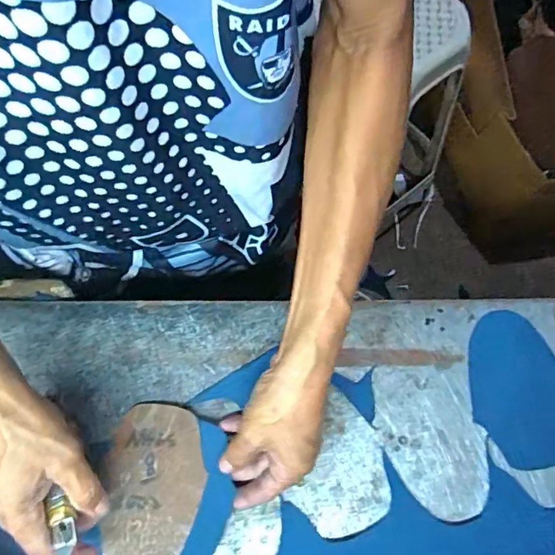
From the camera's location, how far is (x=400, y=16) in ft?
0.981

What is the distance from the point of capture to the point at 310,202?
14.18 inches

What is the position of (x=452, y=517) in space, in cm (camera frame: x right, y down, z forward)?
(15.0, 20.5, 41.4)

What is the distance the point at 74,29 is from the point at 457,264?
4.758ft

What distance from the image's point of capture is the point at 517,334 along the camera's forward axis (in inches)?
17.89

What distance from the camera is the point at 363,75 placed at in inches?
12.70

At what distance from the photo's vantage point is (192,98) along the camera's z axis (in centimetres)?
28.6

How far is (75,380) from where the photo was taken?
44.0 cm

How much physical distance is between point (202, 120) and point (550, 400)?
0.382 m

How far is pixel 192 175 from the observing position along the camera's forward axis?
0.356 meters

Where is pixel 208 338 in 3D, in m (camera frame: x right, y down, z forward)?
(-0.063, 0.057, 0.453)

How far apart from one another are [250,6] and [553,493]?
442mm

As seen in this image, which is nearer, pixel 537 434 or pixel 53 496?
pixel 53 496

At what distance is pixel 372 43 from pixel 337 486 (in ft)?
1.129

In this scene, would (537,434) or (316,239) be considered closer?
(316,239)

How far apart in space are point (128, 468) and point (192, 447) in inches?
2.29

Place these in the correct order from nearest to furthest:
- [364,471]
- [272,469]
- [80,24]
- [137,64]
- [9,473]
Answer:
[80,24] → [137,64] → [9,473] → [272,469] → [364,471]

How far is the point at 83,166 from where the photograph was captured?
30.2cm

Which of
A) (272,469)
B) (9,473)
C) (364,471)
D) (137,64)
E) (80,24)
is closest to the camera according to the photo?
(80,24)

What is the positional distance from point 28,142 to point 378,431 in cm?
34.8

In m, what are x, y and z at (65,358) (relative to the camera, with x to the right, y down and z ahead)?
(-0.190, 0.073, 0.444)

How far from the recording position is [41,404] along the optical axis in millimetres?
343
